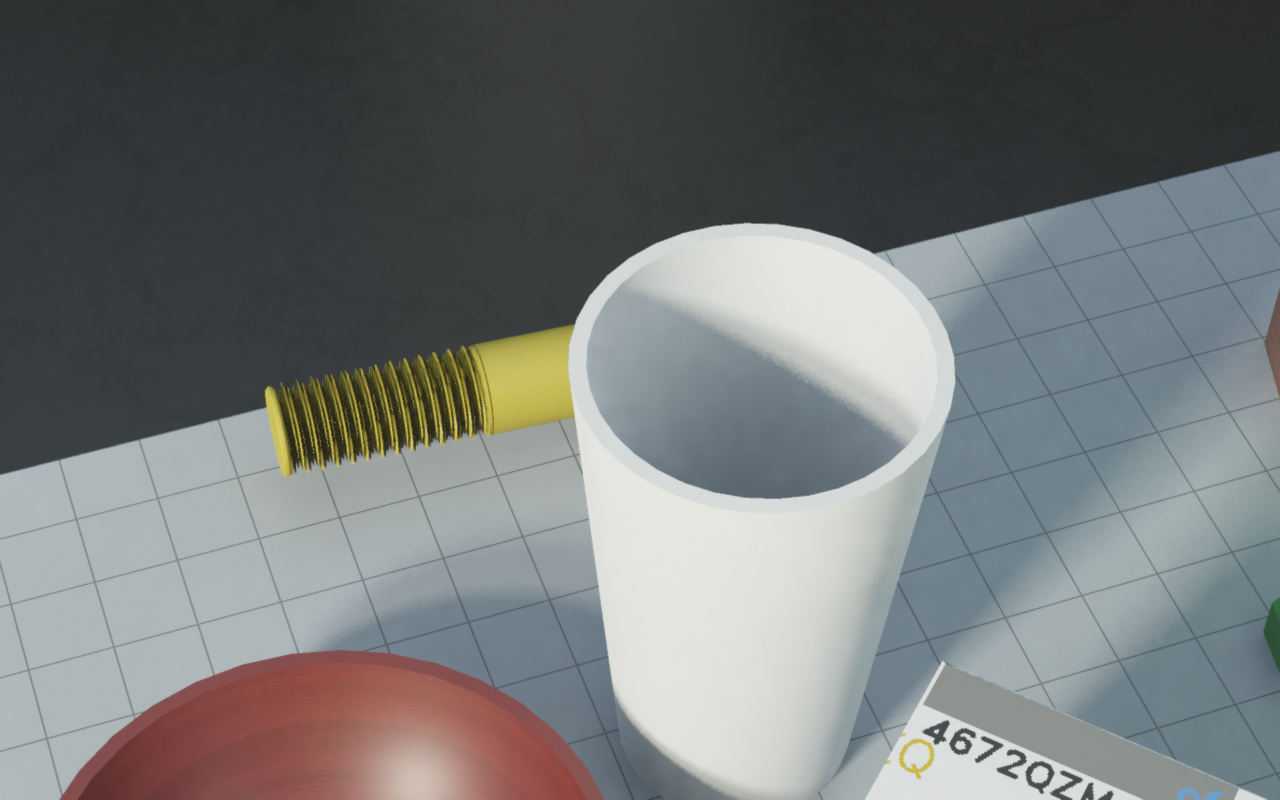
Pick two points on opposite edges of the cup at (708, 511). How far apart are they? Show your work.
Physical span ≈ 5.7 cm
Edges: (588, 511), (918, 511)
Apparent span = 918 - 588 = 330 px
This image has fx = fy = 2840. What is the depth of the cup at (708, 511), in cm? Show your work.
Distance from the camera = focal length * physical span / apparent span = 2840 * 5.7 / 330 = 49.1 cm
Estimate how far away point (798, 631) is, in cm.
49.3
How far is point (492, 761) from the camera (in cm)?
53.1
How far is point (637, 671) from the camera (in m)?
0.519
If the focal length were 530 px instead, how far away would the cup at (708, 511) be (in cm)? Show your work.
Distance from the camera = focal length * physical span / apparent span = 530 * 5.7 / 330 = 9.2 cm
